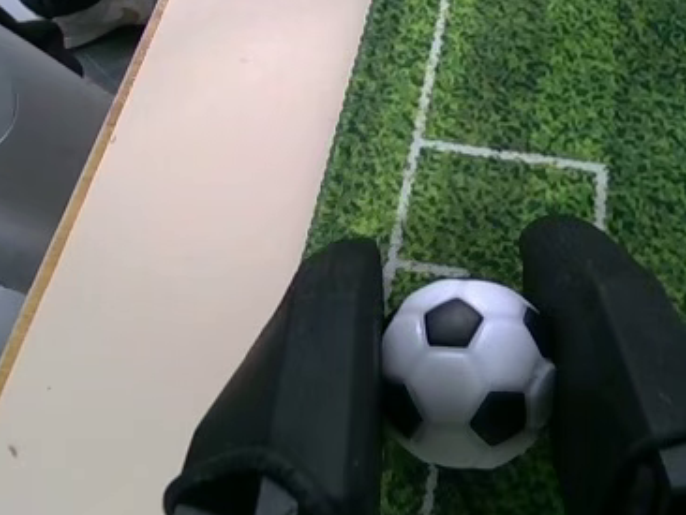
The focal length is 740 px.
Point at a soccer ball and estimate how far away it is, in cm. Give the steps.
Pixel: (469, 369)
Opposite edges: (468, 279), (468, 469)
Apparent span = 469 − 279 = 190 px
True span ≈ 2.0 cm
Depth = focal length × true span ÷ apparent span = 740 × 2.0 ÷ 190 = 7.8 cm
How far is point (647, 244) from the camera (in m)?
0.11
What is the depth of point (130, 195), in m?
0.12
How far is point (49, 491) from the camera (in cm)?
9.7
